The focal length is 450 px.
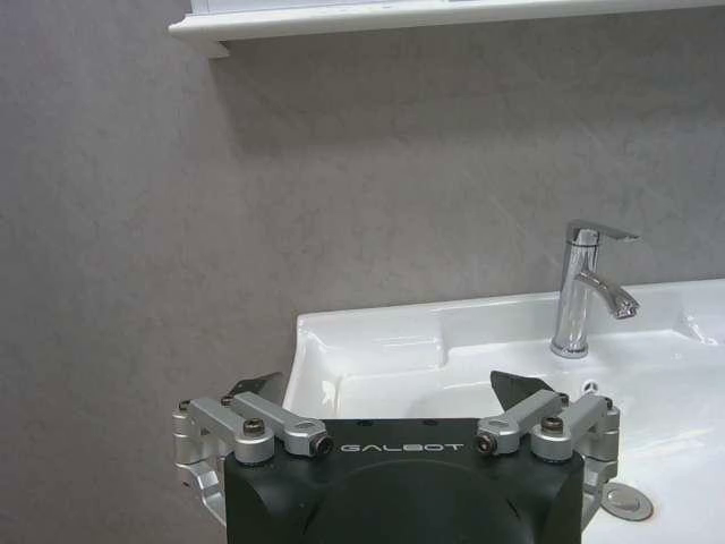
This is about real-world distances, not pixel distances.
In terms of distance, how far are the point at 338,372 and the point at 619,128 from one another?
526mm

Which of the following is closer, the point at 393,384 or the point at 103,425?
the point at 393,384

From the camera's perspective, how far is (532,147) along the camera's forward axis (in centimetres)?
62.4

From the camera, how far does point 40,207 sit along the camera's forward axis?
0.628 metres

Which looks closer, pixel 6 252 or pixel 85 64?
pixel 85 64

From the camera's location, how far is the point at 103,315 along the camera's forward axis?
0.678 meters

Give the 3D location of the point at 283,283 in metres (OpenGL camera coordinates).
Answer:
(-0.120, -0.006, -0.669)

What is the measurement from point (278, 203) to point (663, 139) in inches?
21.97

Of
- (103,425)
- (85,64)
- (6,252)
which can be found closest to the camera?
(85,64)

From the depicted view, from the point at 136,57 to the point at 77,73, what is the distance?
8.2cm

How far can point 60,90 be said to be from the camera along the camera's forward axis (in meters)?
0.584

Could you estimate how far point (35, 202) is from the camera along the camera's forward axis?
625 mm

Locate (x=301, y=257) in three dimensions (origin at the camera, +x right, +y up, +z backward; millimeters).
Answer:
(-91, 32, -658)

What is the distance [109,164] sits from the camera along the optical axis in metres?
0.613

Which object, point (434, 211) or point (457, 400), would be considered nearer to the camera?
point (457, 400)

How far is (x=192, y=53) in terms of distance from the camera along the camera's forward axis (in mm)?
574

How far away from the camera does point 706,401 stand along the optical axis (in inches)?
23.23

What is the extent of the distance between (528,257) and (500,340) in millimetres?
133

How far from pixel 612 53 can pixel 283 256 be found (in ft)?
1.742

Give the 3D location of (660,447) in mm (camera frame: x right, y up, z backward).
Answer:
(398, -224, -589)

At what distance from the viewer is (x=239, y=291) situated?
0.672 m

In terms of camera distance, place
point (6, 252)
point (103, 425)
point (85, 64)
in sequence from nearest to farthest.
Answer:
point (85, 64)
point (6, 252)
point (103, 425)

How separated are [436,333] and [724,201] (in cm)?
47.8
